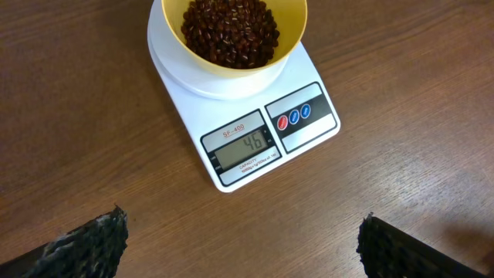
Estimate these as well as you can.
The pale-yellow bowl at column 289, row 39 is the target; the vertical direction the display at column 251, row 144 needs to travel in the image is up.
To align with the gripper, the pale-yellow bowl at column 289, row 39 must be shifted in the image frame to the left.
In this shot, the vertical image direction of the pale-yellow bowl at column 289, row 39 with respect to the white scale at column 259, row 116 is up.
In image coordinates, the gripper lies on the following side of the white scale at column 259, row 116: left.
